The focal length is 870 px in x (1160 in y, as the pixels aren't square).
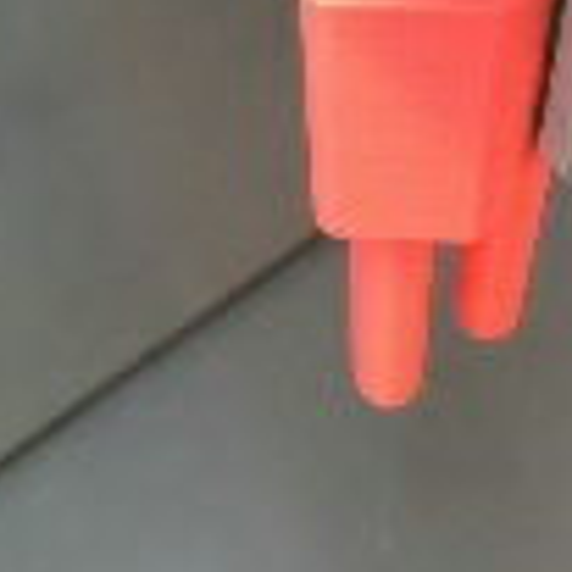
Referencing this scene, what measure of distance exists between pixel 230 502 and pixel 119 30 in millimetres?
125

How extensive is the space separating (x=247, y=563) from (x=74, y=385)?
75mm

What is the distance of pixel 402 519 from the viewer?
0.977 feet

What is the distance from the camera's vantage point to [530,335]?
318 millimetres

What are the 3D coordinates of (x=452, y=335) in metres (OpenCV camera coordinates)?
(0.062, 0.014, 0.320)

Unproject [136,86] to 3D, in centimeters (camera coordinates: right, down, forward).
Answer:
(-5.0, -5.1, 29.9)

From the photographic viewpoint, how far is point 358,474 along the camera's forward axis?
30.5 centimetres

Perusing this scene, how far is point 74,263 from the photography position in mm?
305

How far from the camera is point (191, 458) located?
313 mm

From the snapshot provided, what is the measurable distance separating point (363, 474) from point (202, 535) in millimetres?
56

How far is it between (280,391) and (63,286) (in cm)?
7.9

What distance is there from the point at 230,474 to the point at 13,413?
0.243 feet

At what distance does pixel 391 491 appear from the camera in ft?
0.990

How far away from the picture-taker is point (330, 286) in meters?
0.333

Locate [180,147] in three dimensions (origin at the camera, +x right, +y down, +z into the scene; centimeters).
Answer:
(-3.6, -3.7, 30.9)

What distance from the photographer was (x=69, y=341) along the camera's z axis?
0.310 metres

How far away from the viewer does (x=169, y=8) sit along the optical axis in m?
0.298
